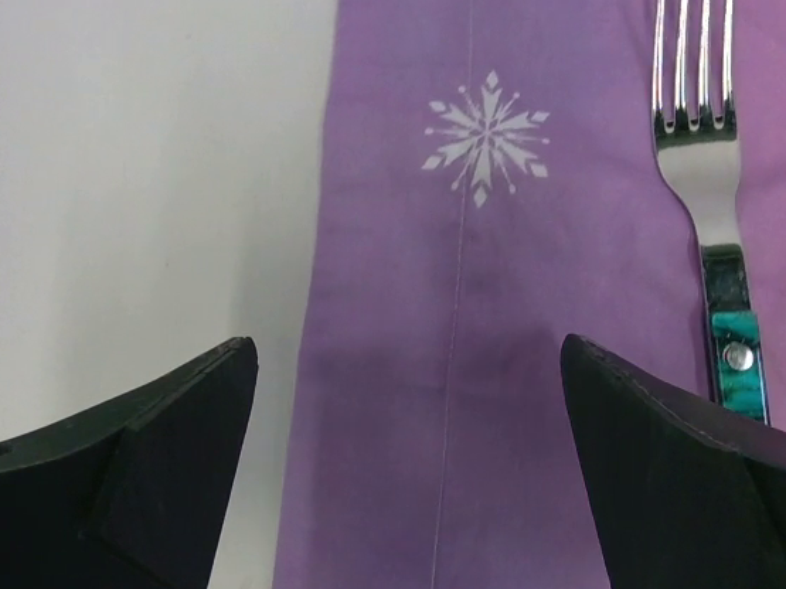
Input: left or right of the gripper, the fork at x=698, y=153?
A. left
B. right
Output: B. right
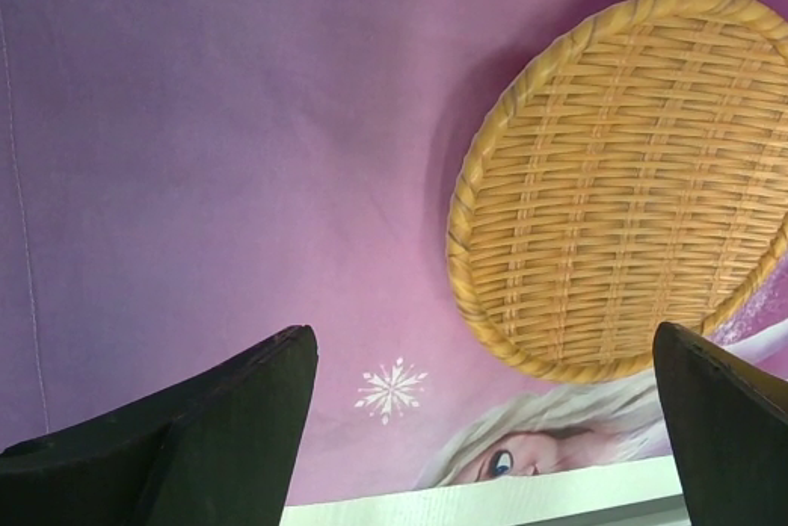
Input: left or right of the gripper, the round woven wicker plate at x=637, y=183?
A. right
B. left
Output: A. right
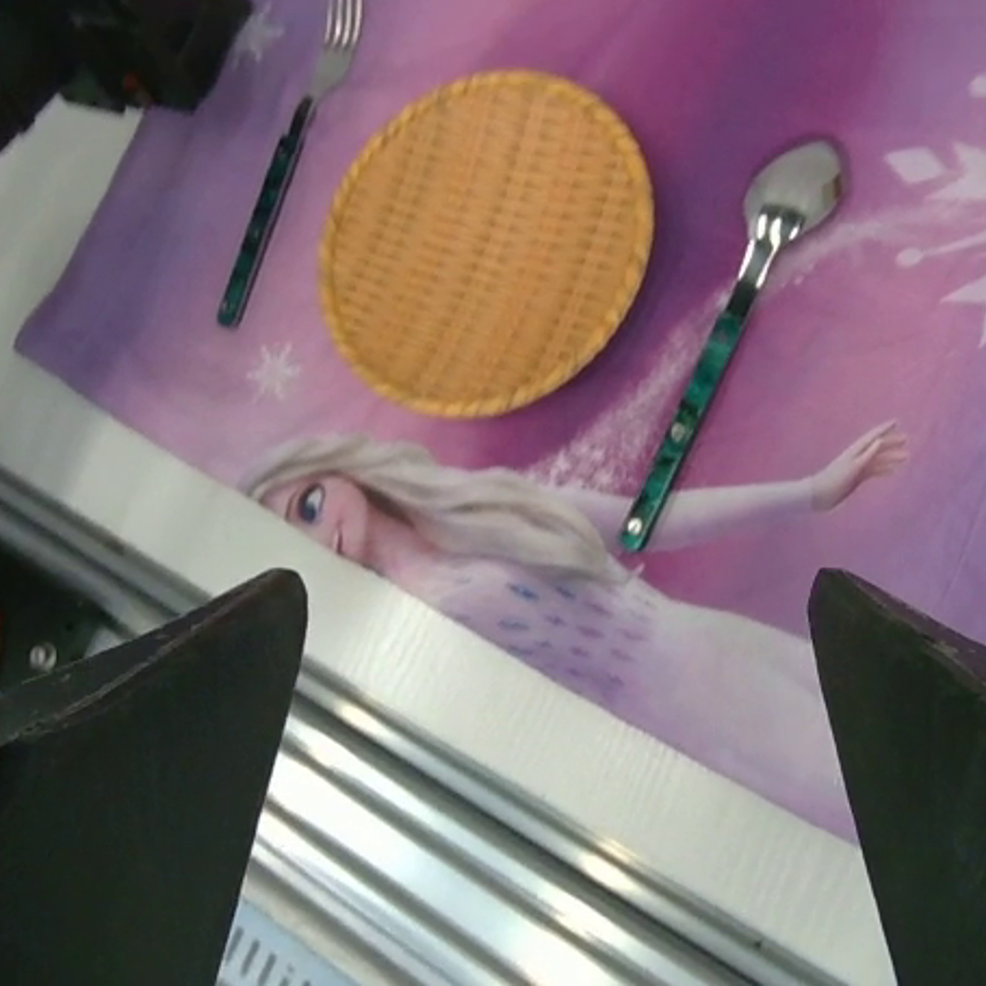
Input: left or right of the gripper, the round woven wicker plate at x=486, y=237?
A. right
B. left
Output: B. left
